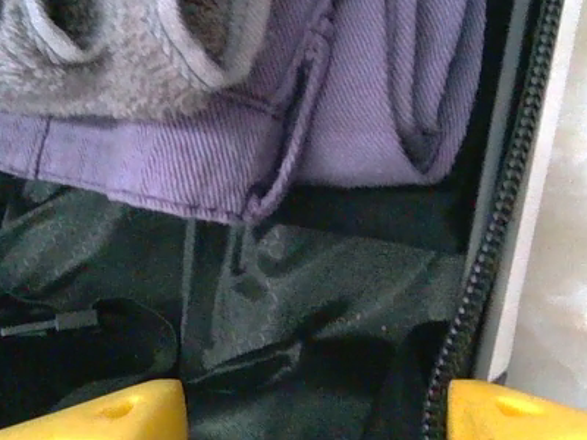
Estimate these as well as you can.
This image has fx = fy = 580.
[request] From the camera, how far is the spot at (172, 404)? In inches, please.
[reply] 3in
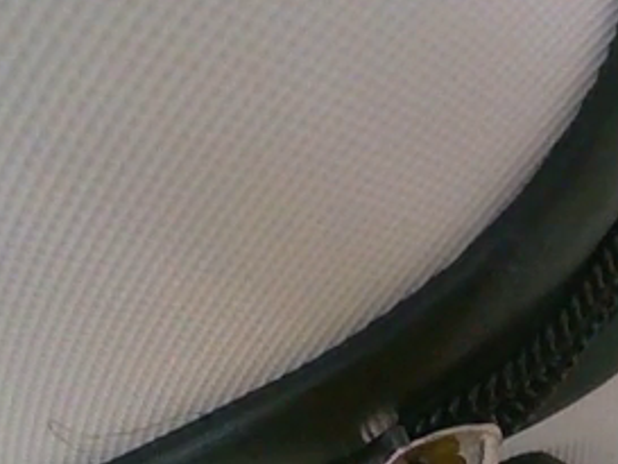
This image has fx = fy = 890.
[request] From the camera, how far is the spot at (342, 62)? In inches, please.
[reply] 3in
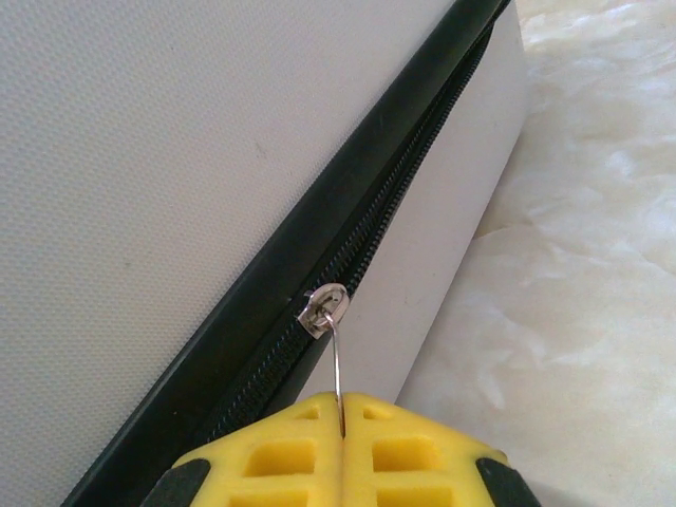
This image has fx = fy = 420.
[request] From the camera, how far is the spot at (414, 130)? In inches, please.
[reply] 5in
